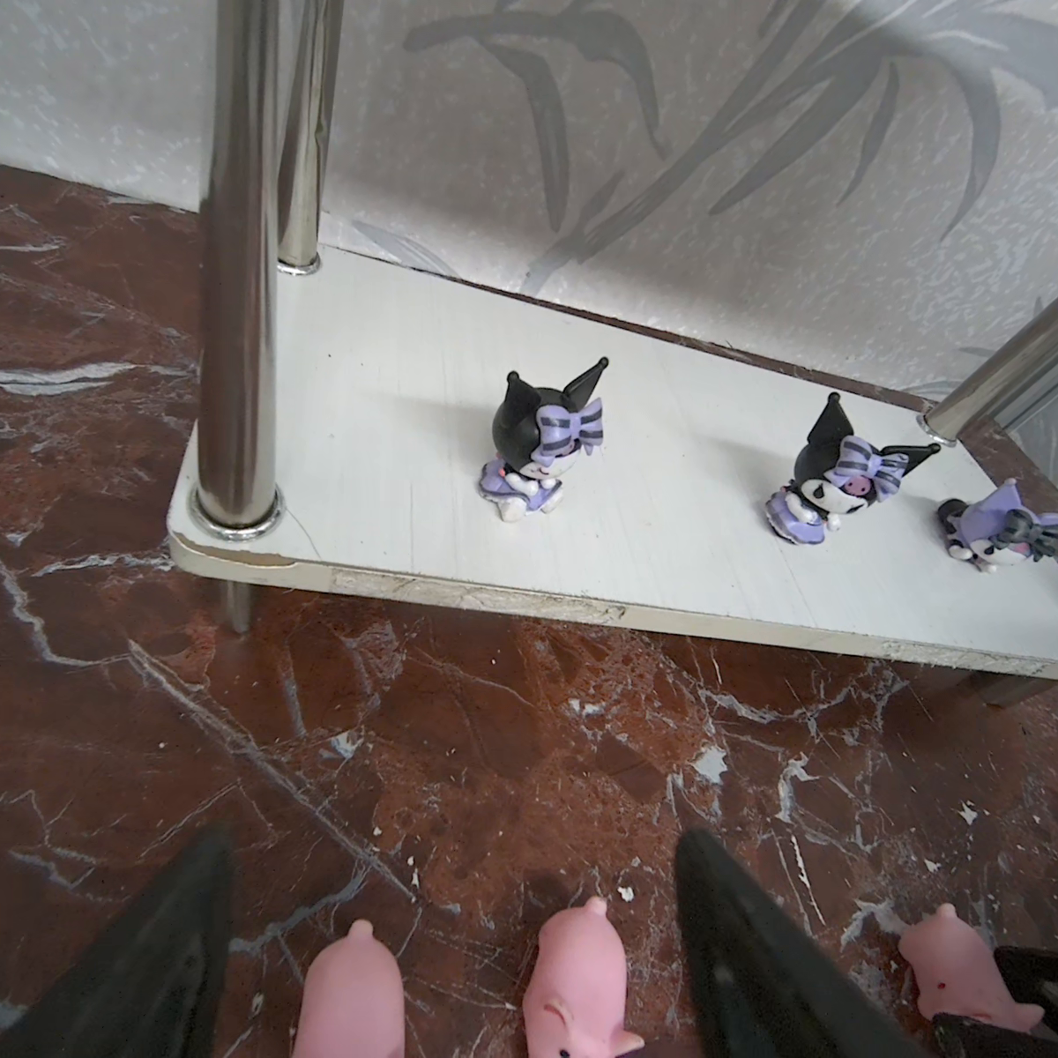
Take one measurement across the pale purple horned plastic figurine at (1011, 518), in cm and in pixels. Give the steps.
Real span ≈ 4.0 cm
Edges: (1000, 486), (1025, 559)
Span in pixels = √((1025 − 1000)² + (559 − 486)²) = 77 px
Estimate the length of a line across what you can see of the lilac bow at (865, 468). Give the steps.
Real span ≈ 2.8 cm
Edges: (839, 458), (900, 481)
Span in pixels = √((900 − 839)² + (481 − 458)²) = 65 px
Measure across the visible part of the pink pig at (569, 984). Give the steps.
Real span ≈ 3.4 cm
Edges: (524, 994), (626, 972)
Span in pixels = √((626 − 524)² + (994 − 972)²) = 104 px
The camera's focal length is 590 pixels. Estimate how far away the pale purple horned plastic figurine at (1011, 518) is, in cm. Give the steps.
Depth = focal length × real span ÷ span in pixels = 590 × 4.0 ÷ 77 = 30.6 cm
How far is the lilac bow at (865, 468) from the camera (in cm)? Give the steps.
Depth = focal length × real span ÷ span in pixels = 590 × 2.8 ÷ 65 = 25.4 cm
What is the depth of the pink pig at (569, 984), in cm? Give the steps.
Depth = focal length × real span ÷ span in pixels = 590 × 3.4 ÷ 104 = 19.3 cm
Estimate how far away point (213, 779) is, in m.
0.213
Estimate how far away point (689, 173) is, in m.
0.485
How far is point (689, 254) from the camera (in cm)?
53.5
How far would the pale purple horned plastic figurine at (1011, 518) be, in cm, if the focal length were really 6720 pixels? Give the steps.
Depth = focal length × real span ÷ span in pixels = 6720 × 4.0 ÷ 77 = 349.1 cm
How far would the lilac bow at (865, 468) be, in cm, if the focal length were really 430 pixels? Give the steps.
Depth = focal length × real span ÷ span in pixels = 430 × 2.8 ÷ 65 = 18.5 cm
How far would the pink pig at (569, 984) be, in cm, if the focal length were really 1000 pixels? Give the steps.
Depth = focal length × real span ÷ span in pixels = 1000 × 3.4 ÷ 104 = 32.7 cm
